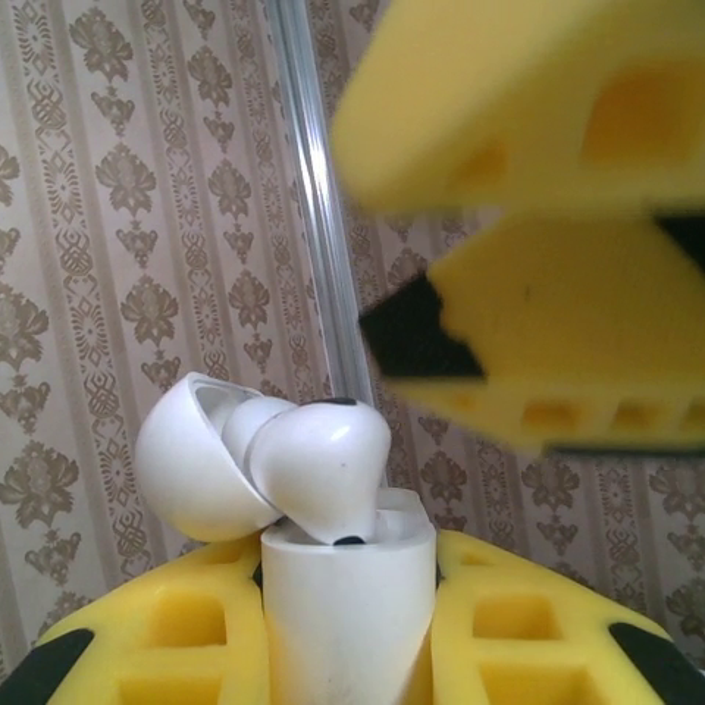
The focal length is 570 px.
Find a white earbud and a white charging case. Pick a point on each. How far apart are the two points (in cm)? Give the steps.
White earbud: pixel (322, 470), depth: about 7.0 cm
White charging case: pixel (348, 619), depth: about 6.7 cm
Gap across the image: about 1.7 cm
Depth gap = 7.0 - 6.7 = 0.3 cm
Total distance = sqrt(gap across the image^2 + depth gap^2) = sqrt(1.7^2 + 0.3^2) = 1.7 cm
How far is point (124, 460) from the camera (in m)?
0.549
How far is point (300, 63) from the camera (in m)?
0.773
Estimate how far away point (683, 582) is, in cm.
60.0
